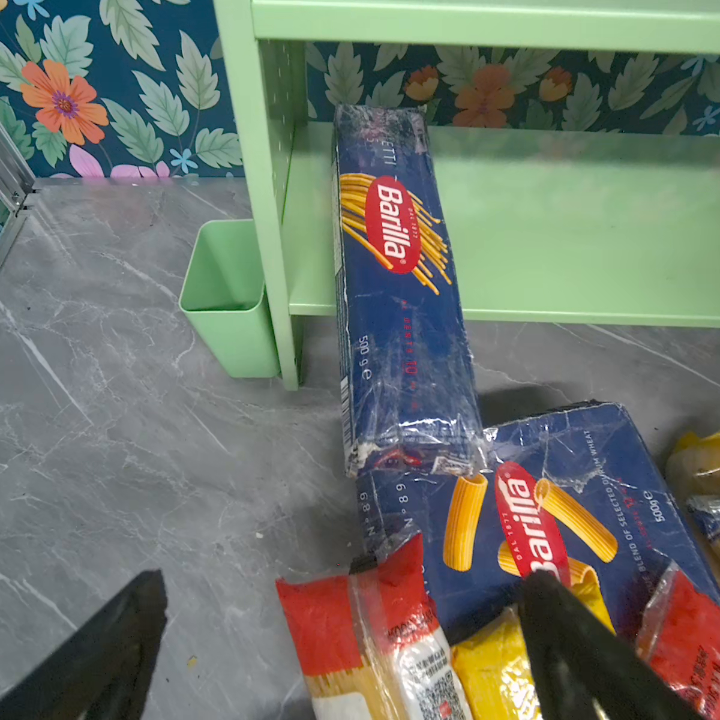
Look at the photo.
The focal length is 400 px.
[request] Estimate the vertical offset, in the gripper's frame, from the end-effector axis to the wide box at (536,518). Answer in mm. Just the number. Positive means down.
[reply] +113
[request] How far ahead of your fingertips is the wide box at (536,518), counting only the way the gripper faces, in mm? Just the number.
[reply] 128
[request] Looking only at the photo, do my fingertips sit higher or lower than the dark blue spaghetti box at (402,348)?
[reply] lower
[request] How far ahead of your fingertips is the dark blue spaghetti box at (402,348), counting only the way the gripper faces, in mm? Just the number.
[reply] 118
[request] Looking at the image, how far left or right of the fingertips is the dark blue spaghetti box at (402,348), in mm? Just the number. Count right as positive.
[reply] +29
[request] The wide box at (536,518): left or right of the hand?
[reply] right
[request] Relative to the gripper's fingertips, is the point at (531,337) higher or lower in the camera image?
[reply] higher
